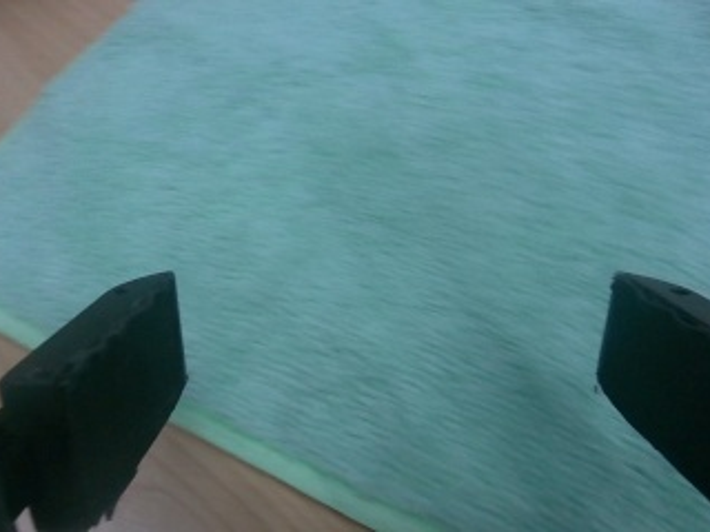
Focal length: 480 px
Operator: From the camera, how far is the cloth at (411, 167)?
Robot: 15.8 centimeters.
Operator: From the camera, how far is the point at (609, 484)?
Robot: 11.2 centimeters.
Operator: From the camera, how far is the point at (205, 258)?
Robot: 14.7 centimeters.
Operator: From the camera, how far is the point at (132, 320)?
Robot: 7.2 centimeters.
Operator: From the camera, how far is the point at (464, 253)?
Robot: 14.2 centimeters.
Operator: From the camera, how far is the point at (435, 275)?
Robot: 13.9 centimeters.
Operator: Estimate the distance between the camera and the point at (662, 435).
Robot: 7.9 centimeters.
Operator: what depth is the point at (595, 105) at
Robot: 16.5 centimeters.
